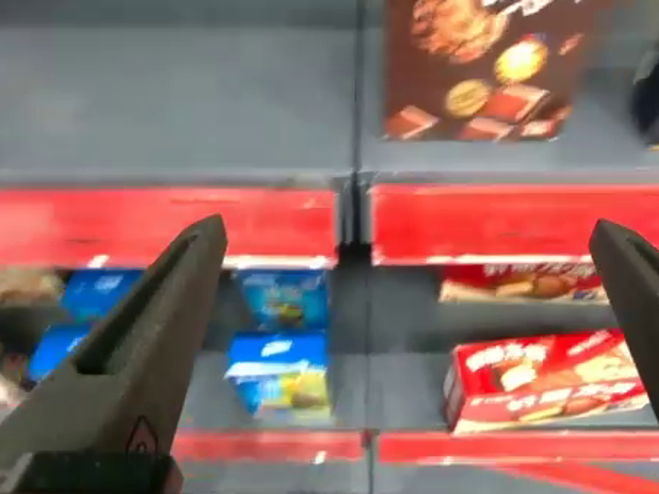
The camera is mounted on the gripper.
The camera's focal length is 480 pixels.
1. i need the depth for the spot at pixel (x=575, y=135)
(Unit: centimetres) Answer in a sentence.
That's 23.7 cm.
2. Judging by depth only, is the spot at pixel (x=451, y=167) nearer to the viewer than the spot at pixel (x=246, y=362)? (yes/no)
yes
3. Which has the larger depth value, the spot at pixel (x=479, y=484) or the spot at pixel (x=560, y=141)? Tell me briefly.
Farther: the spot at pixel (x=479, y=484)
